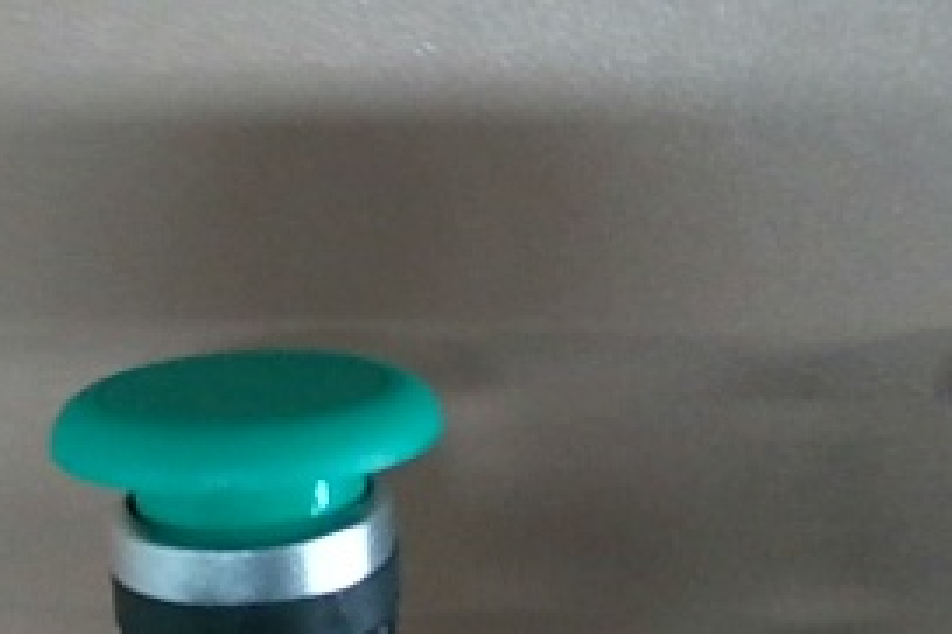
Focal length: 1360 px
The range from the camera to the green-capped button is 127 millimeters.
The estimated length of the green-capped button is 37 millimeters.
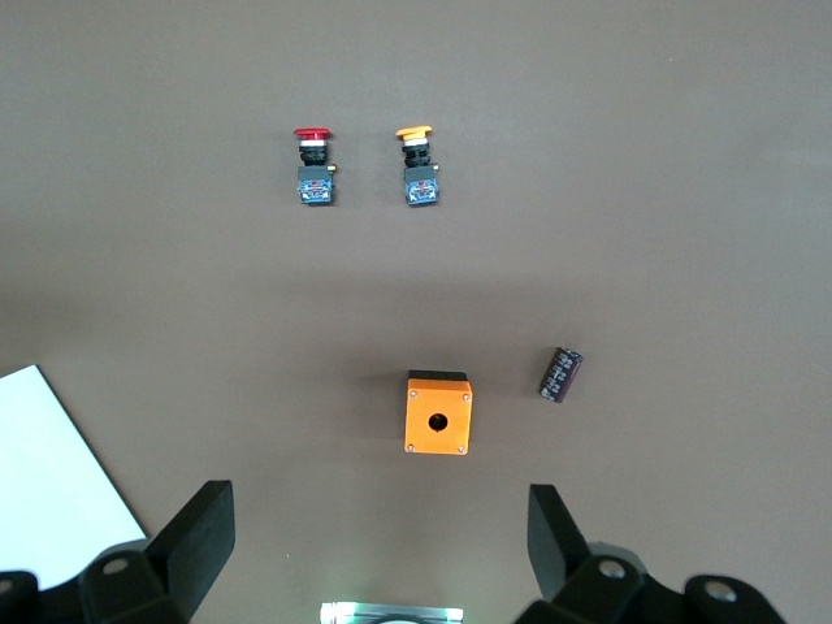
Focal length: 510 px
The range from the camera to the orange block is 559 millimeters.
